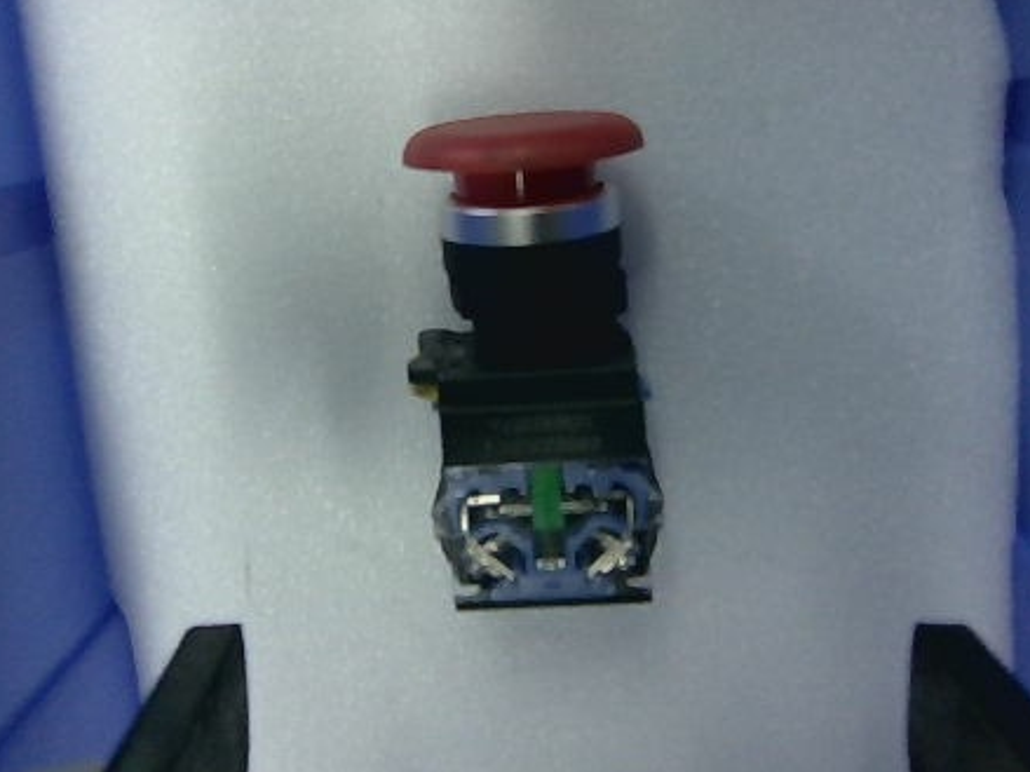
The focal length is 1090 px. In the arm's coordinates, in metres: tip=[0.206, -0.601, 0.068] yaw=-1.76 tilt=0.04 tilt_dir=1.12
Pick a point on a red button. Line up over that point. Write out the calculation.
Red button: at (510, 158)
Going straight down, the gripper lands at: (585, 600)
Error right in the image ≈ -0.011 m
Error up in the image ≈ 0.071 m
Image right, in the arm's axes = (cos(yaw), sin(yaw)) = (cos(-1.76), sin(-1.76)) = (-0.188, -0.982)
Image up, in the arm's axes = (-sin(yaw), cos(yaw)) = (0.982, -0.188)
Move = error right * image right + error up * image up = -0.011 * (-0.188, -0.982) + 0.071 * (0.982, -0.188) = (0.072, -0.003) m
Goal = tip + move = (0.206, -0.601) + (0.072, -0.003) = (0.278, -0.604) m
Distance to move = sqrt(0.072^2 + (-0.003)^2) = 0.072 m
Lined up to begin with (within 0.02 m)? 0.072 >= 0.02, so no
